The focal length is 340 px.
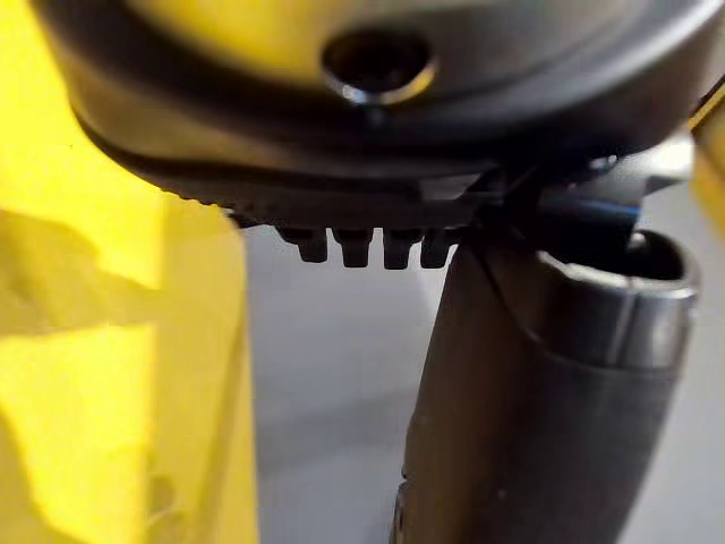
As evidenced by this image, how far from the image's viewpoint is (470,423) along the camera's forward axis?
6.4 centimetres

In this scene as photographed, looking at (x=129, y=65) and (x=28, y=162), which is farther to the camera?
(x=28, y=162)

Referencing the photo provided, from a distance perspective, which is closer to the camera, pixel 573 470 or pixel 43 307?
pixel 573 470

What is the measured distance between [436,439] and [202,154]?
7.0 centimetres

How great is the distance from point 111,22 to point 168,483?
0.265m

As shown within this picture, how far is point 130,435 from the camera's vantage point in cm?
19.8

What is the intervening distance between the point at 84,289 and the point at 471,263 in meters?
0.220

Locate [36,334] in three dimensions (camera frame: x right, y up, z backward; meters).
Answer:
(-0.156, -0.020, -0.154)

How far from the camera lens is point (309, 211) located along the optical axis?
0.067 metres

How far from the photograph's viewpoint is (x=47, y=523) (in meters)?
0.137

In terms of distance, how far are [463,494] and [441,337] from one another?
3.1 centimetres

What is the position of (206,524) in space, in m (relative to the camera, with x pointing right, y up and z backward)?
(-0.129, -0.177, -0.257)

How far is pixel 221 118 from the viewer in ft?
0.148

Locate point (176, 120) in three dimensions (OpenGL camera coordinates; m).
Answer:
(-0.027, 0.023, -0.046)

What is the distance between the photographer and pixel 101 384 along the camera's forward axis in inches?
7.30

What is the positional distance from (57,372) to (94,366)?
0.024 meters

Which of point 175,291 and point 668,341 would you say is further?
point 175,291

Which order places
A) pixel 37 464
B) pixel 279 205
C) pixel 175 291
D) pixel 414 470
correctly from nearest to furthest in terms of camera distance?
pixel 279 205
pixel 414 470
pixel 37 464
pixel 175 291

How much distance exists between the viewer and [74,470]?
6.20 inches

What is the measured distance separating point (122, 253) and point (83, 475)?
13.6cm

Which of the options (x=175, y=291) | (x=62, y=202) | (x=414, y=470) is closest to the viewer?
(x=414, y=470)

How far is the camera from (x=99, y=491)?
0.168 m

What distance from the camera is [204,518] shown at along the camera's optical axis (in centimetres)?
25.7
